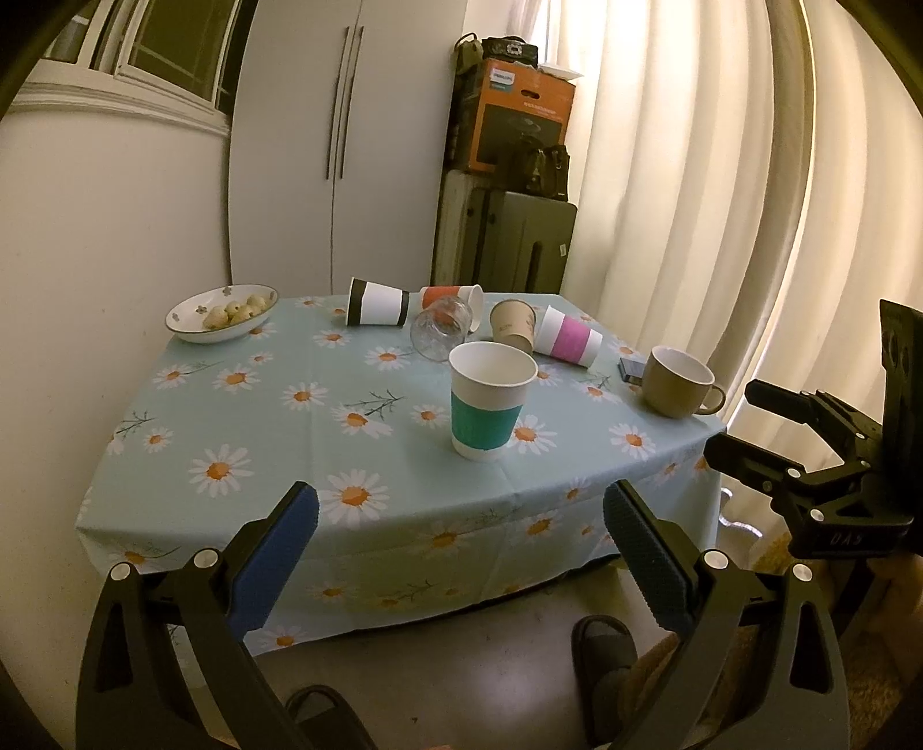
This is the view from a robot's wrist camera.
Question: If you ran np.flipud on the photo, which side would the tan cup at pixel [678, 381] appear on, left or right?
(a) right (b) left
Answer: a

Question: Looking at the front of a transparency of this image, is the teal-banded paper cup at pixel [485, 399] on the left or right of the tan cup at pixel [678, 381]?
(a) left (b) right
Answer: a

